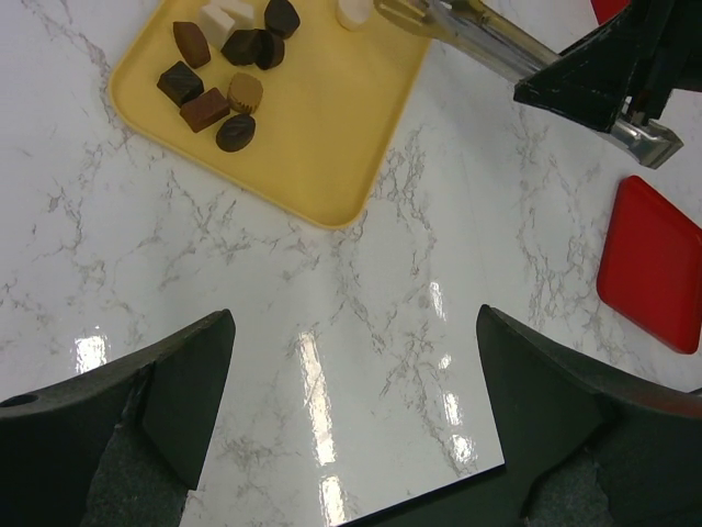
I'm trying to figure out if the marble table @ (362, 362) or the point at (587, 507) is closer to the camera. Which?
point at (587, 507)

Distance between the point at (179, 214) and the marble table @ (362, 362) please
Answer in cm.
19.4

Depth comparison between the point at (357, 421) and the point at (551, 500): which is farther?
point at (357, 421)

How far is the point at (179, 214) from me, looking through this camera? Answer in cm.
33.2

